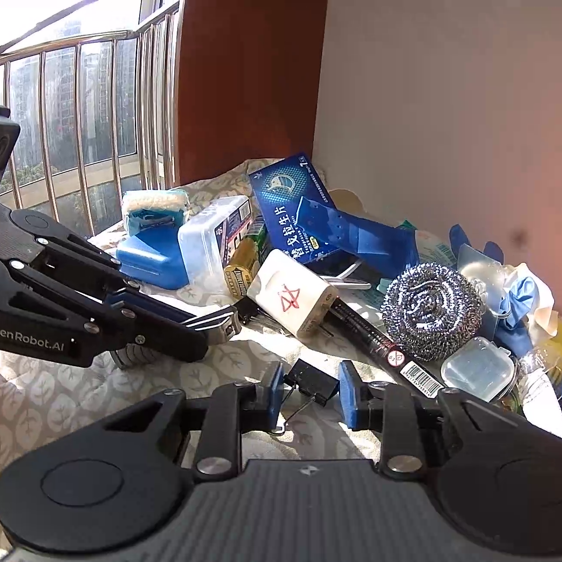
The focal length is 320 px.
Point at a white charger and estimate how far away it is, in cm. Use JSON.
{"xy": [285, 287], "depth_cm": 20.4}
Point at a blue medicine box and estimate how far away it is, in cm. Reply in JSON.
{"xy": [288, 180], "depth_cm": 26.3}
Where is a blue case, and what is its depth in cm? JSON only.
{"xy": [151, 256], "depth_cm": 24.4}
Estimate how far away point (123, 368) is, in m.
0.152
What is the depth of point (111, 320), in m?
0.130
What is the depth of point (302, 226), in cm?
24.6
